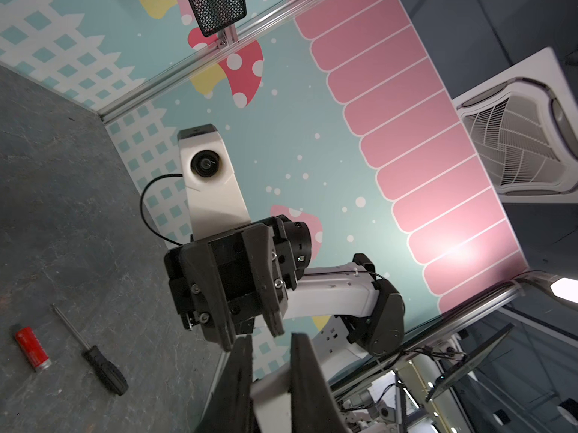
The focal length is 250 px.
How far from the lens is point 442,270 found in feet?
2.64

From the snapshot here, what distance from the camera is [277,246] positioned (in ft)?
0.73

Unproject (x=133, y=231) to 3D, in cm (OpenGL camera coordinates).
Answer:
(-35.9, -3.1, -55.2)

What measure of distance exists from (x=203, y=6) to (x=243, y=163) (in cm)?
41.2

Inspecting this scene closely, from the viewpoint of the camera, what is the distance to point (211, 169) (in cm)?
18.2

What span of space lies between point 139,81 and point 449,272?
105.6cm

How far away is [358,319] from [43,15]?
29.08 inches

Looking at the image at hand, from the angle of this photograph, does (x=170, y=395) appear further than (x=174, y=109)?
No

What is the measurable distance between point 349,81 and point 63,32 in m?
0.70

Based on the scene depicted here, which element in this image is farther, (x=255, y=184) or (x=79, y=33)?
(x=255, y=184)

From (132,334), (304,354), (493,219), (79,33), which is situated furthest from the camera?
(493,219)

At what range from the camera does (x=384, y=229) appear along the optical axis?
2.586 feet

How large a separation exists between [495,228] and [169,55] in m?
1.06

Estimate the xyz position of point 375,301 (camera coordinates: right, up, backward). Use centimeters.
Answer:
(12.8, -11.9, -39.4)

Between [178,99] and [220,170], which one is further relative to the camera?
[178,99]

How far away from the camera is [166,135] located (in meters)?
0.74

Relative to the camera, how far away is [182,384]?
47.6 centimetres

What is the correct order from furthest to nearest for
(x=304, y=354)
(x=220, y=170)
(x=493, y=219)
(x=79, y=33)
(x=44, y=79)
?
1. (x=493, y=219)
2. (x=44, y=79)
3. (x=79, y=33)
4. (x=220, y=170)
5. (x=304, y=354)

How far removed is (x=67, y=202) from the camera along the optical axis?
401mm

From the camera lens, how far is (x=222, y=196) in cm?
19.2

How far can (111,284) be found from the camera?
1.352ft

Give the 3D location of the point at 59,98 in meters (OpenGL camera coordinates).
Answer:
(-0.506, 0.244, -0.504)

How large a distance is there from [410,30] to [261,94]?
480 mm
